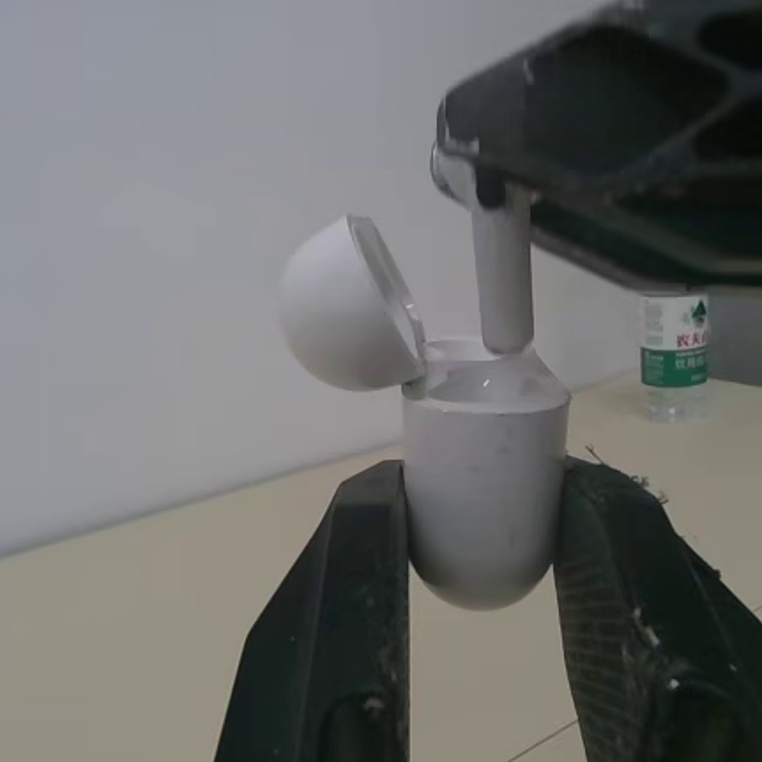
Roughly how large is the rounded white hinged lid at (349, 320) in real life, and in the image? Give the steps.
Actual span ≈ 1.8 cm
Edge pixels: (310, 240), (382, 385)
Span in the image = √((382 − 310)² + (385 − 240)²) = 162 px
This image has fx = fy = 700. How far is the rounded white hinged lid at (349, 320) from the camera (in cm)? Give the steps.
Distance = focal length × actual span ÷ span in the image = 700 × 1.8 ÷ 162 = 7.8 cm
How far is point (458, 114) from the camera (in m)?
0.066
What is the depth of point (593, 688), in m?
0.072
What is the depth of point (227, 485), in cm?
64.3
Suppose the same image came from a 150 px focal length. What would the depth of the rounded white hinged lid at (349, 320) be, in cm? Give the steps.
Distance = focal length × actual span ÷ span in the image = 150 × 1.8 ÷ 162 = 1.7 cm
